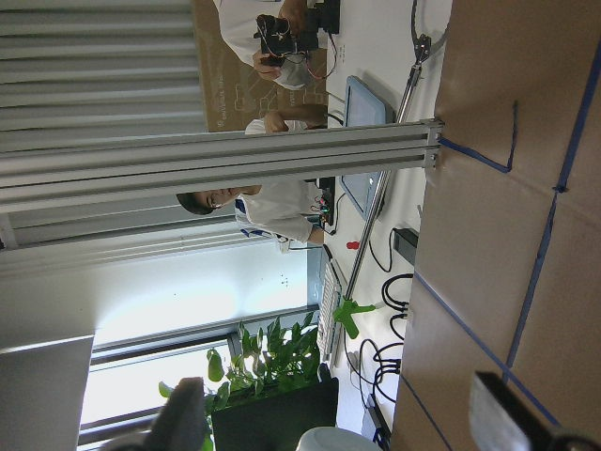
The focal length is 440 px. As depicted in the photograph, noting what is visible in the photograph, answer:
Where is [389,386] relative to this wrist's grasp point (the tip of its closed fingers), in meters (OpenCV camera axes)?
(0.194, 0.325, 0.878)

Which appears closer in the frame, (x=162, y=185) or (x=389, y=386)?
(x=162, y=185)

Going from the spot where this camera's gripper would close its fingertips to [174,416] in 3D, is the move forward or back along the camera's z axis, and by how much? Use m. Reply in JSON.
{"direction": "back", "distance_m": 0.042}

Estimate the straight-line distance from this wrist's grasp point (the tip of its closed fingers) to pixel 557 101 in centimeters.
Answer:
40.7

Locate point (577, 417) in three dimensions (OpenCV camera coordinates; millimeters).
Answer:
(291, 204, 459)

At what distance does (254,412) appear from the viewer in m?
1.03

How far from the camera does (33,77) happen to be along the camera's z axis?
9.636ft

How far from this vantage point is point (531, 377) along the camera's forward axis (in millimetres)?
518

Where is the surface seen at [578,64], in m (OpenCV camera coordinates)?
(0.257, -0.150, 0.404)

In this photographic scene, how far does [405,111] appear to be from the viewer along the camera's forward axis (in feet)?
2.62

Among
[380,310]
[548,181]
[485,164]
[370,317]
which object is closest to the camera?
[548,181]

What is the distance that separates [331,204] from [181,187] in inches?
32.95

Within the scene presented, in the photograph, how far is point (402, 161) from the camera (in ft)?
2.02

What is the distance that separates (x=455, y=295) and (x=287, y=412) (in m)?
0.61

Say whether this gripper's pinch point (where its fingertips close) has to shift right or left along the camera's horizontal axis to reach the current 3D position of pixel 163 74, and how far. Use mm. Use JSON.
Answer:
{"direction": "left", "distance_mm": 1009}

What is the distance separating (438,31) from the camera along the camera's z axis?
0.72m

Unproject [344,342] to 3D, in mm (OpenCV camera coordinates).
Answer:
(126, 353, 1317)

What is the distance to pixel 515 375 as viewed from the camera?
545 mm

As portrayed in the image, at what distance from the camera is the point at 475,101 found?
1.797 ft

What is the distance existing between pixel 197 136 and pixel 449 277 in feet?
1.36

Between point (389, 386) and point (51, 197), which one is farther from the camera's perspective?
point (389, 386)

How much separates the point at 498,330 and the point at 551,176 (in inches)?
8.61

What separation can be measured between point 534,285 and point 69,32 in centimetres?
328.7

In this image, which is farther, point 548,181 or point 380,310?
point 380,310

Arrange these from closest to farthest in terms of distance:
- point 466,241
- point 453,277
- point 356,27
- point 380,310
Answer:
point 466,241 → point 453,277 → point 356,27 → point 380,310

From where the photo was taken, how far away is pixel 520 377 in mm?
536

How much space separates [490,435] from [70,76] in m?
3.48
